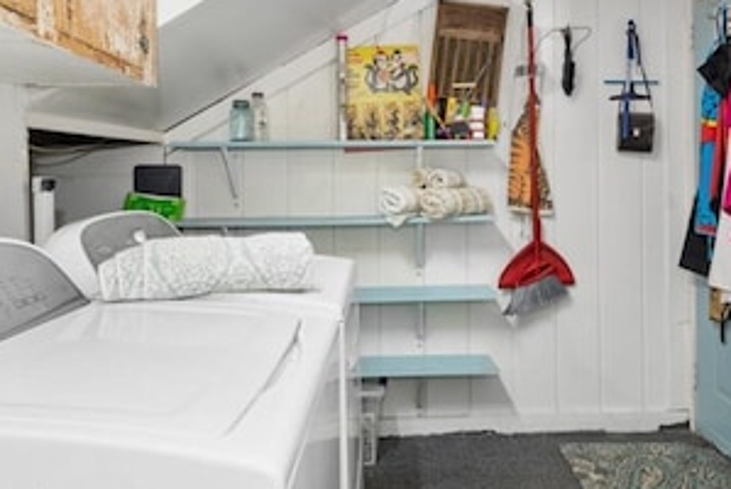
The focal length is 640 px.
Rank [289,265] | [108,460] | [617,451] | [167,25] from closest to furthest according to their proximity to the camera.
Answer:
1. [108,460]
2. [289,265]
3. [167,25]
4. [617,451]

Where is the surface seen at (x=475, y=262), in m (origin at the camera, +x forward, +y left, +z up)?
(3.09, -0.54, -0.07)

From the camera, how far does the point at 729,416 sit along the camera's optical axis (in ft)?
9.09

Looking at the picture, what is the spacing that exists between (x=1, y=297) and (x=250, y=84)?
6.75 ft

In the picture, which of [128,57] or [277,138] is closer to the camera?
[128,57]

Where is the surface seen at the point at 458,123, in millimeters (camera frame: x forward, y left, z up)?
(2842, -430, 564)

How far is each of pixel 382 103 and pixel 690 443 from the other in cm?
206

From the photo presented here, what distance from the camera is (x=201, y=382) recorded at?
81 cm

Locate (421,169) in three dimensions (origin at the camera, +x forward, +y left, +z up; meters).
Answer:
(2.88, -0.26, 0.36)

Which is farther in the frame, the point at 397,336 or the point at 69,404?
the point at 397,336

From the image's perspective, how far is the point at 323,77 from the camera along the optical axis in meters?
2.95

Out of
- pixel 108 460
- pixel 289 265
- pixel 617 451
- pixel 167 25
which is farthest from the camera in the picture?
pixel 617 451

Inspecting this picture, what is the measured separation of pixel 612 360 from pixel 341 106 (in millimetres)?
1788

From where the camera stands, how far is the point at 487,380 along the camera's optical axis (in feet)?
10.4

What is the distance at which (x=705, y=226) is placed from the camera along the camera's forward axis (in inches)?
106

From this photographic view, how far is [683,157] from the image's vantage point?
2.96m

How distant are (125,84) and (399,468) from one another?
1885 mm

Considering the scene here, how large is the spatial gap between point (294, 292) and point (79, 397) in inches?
26.7

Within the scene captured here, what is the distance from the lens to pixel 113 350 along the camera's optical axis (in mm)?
940

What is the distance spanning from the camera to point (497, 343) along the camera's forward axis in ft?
10.4

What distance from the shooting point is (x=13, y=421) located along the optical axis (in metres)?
0.67

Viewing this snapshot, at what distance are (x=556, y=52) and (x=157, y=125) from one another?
1.88 metres

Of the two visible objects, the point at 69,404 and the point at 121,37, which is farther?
the point at 121,37
